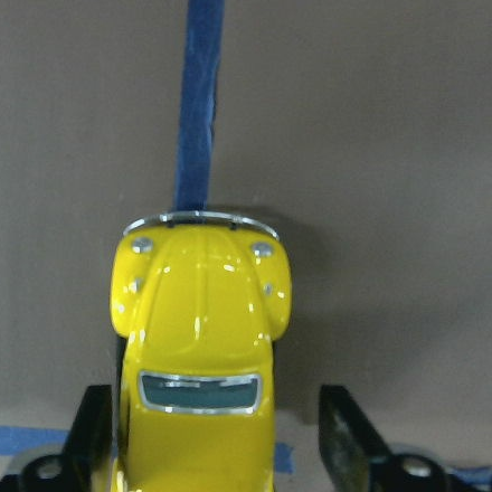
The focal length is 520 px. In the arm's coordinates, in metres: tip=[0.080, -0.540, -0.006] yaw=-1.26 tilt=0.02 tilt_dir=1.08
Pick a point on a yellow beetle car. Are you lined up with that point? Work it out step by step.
Yellow beetle car: at (201, 276)
Spot straight below the gripper: (214, 411)
Error right in the picture ≈ -0.004 m
Error up in the picture ≈ 0.049 m
Picture right, in the arm's axes = (cos(yaw), sin(yaw)) = (cos(-1.26), sin(-1.26)) = (0.306, -0.952)
Picture up, in the arm's axes = (-sin(yaw), cos(yaw)) = (0.952, 0.306)
Move = error right × picture right + error up × picture up = -0.004 × (0.306, -0.952) + 0.049 × (0.952, 0.306) = (0.045, 0.019) m
Goal = tip + move = (0.080, -0.540) + (0.045, 0.019) = (0.125, -0.521) m
Distance to move = √(0.045² + 0.019²) = 0.049 m
Lined up (within 0.02 m)? 0.049 ≥ 0.02, so no
